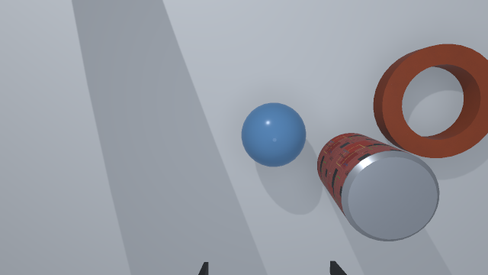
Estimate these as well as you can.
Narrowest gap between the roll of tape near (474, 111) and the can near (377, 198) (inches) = 0.5
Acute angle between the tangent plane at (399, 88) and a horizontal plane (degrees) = 0
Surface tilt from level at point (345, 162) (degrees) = 90
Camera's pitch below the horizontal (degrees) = 80
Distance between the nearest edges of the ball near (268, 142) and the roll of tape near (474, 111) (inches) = 3.2
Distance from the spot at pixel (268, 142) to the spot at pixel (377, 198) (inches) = 3.9
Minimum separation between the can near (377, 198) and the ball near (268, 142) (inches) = 1.0
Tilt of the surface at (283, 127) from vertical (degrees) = 66
